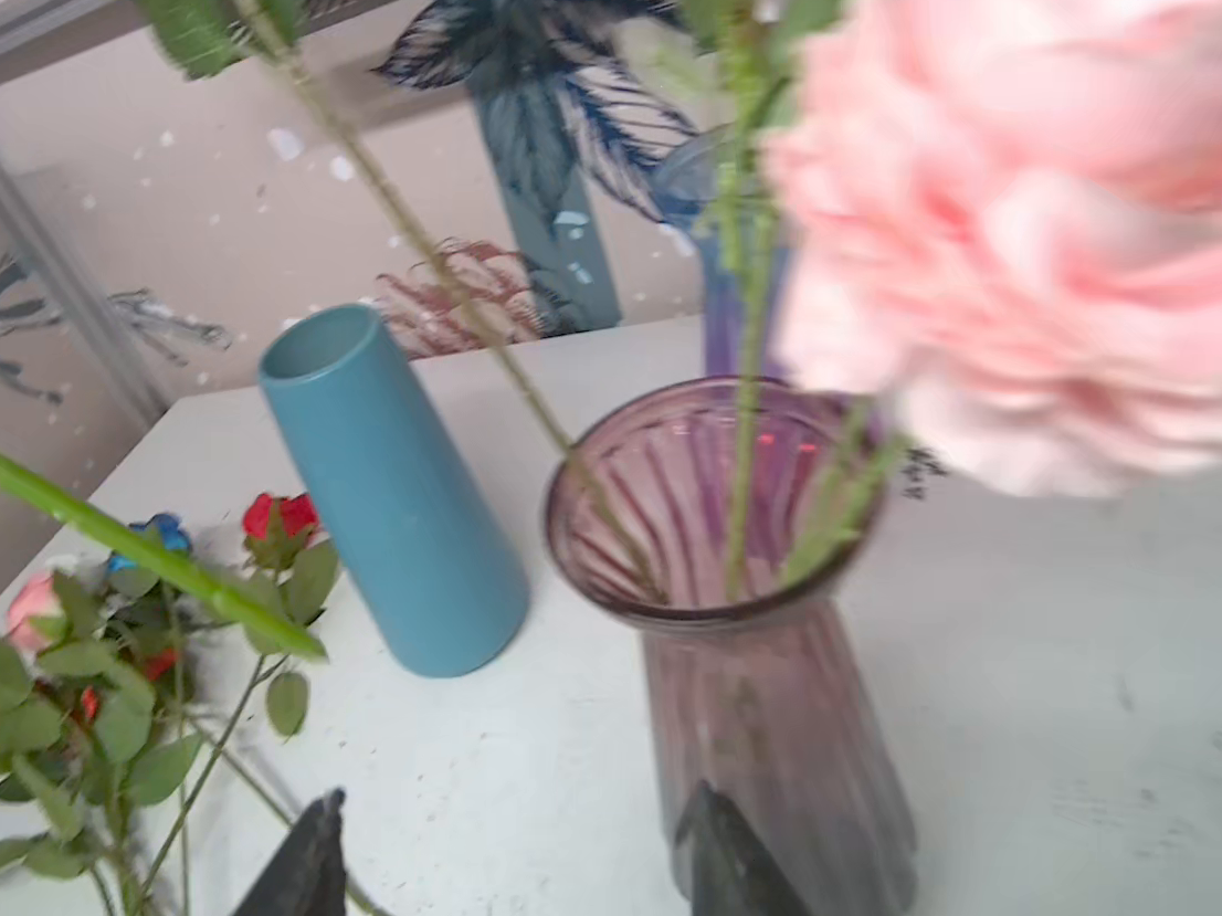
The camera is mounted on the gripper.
To centre the teal cylinder vase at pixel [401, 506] in the shot, which way should the camera pan, right or left?
Left
To move the teal cylinder vase toward the middle of the image, do I slide it right or left?
Right
